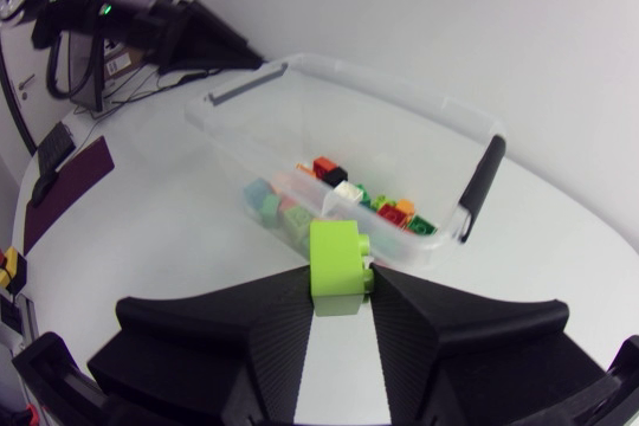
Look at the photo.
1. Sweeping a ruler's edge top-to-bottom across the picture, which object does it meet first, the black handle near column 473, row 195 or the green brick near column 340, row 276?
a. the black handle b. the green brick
a
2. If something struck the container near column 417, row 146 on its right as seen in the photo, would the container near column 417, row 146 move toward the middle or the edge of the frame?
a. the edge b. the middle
b
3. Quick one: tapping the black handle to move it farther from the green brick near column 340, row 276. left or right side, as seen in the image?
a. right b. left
b
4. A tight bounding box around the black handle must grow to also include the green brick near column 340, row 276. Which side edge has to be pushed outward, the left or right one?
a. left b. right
a
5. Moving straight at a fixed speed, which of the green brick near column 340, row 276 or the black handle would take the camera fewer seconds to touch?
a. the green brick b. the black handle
a
